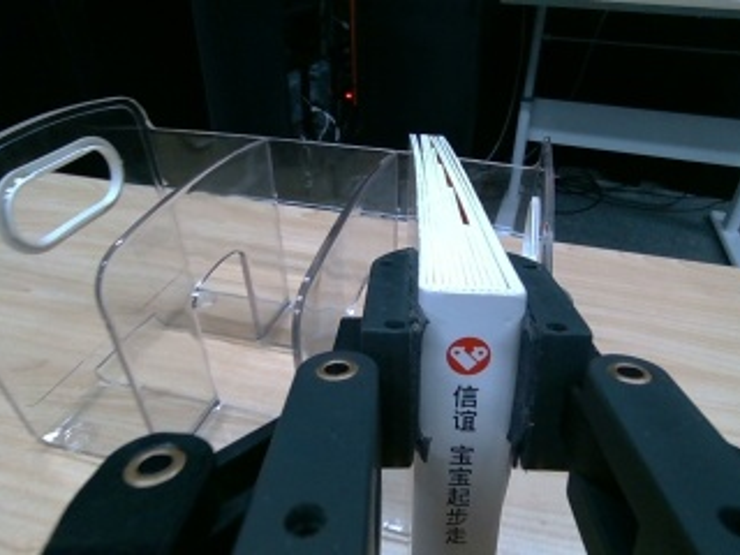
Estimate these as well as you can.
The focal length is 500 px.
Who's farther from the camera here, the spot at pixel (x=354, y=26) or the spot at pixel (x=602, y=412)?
the spot at pixel (x=354, y=26)
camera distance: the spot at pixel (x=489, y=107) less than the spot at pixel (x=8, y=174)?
no
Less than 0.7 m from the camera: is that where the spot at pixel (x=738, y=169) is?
no
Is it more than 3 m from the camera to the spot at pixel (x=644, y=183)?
no
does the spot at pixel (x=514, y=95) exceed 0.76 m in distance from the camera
yes
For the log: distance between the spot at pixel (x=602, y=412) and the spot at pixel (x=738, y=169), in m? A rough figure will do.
2.1 m
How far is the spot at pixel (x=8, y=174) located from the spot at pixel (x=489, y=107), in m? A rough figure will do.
1.7 m
